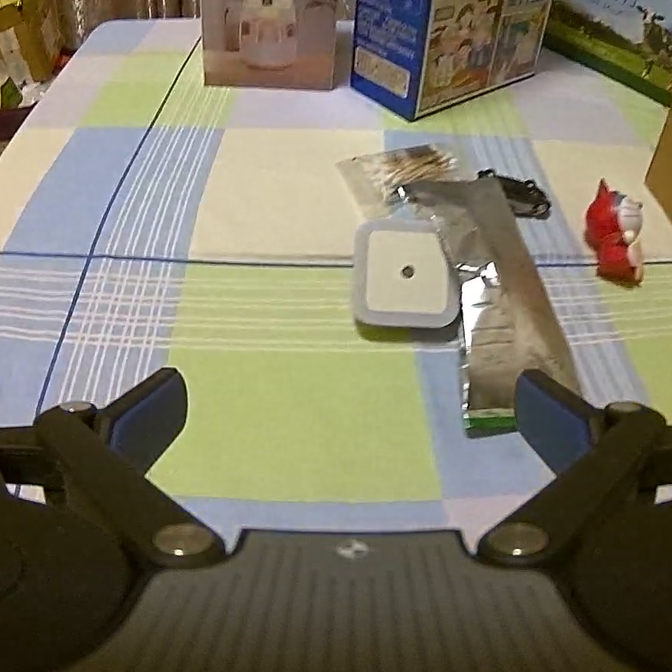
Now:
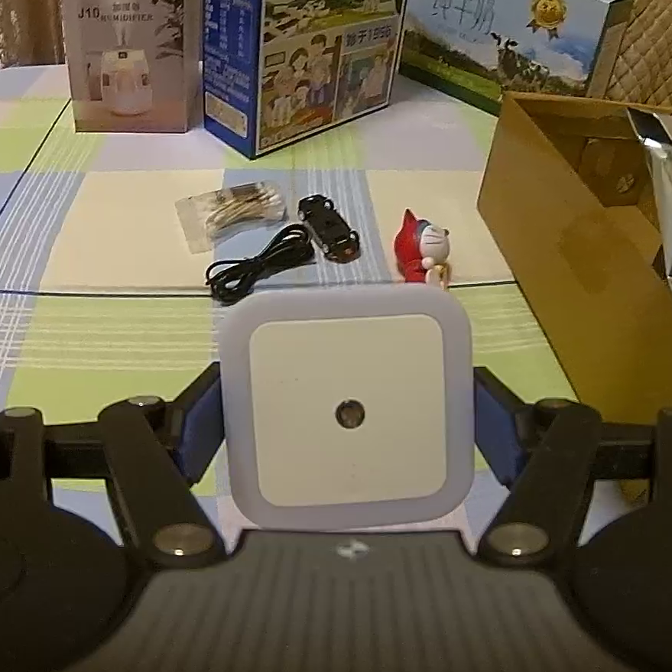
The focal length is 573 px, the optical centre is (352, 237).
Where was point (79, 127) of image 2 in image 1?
[208, 80]
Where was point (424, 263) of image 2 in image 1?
[625, 237]
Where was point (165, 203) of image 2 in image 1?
[324, 164]
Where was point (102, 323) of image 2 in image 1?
[273, 296]
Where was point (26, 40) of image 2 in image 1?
[107, 6]
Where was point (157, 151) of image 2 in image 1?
[303, 109]
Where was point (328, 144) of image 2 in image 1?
[486, 110]
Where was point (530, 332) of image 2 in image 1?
out of view
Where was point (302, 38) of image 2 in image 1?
out of view
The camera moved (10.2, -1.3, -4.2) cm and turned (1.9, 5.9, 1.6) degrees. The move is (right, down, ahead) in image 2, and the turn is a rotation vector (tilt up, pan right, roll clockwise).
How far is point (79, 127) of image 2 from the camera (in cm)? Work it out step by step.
Match in image 1: (208, 80)
Lens distortion: too large to triangulate
Depth ≈ 59.0 cm
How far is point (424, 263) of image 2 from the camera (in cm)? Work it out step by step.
Match in image 1: (625, 237)
Lens distortion: too large to triangulate
Depth ≈ 43.9 cm
